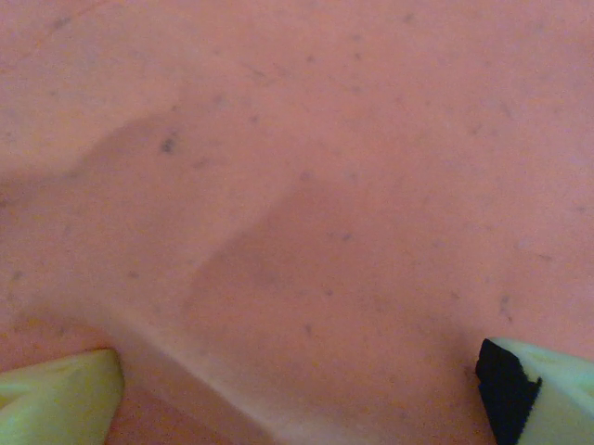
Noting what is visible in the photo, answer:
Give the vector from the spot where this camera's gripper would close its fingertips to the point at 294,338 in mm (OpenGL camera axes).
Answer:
(-1, 2, -10)

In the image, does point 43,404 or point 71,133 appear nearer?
point 43,404

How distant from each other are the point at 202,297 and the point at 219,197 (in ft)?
0.090

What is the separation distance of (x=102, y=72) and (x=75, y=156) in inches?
0.91

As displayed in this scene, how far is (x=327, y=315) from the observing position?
10.4 cm

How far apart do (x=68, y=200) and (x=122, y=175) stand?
0.015 meters

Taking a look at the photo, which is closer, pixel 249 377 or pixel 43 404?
pixel 43 404

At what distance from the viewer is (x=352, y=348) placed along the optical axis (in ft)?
0.347

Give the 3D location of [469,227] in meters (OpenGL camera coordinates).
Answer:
(0.054, -0.001, -0.110)

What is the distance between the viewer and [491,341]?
8.7 centimetres

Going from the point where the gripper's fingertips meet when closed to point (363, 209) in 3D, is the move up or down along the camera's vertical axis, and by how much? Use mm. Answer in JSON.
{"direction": "up", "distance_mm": 39}

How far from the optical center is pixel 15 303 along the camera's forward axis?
0.306 feet

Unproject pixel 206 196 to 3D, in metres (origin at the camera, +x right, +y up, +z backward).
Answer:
(-0.023, 0.007, -0.099)

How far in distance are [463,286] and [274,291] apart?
0.058 m

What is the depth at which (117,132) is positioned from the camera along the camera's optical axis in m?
0.096

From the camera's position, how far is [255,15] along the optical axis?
10.0 cm

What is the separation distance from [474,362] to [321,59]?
101 mm

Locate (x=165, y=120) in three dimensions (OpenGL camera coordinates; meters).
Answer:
(-0.034, 0.028, -0.098)

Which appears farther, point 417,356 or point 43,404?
point 417,356

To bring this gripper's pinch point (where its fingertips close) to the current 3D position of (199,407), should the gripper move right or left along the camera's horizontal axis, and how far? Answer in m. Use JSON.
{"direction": "left", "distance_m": 0.027}

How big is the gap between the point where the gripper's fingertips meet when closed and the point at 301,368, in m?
0.012

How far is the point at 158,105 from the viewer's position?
9.7 cm

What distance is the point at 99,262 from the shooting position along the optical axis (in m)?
0.096

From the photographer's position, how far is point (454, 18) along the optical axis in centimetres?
10.8

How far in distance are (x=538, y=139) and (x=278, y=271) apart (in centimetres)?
9.1
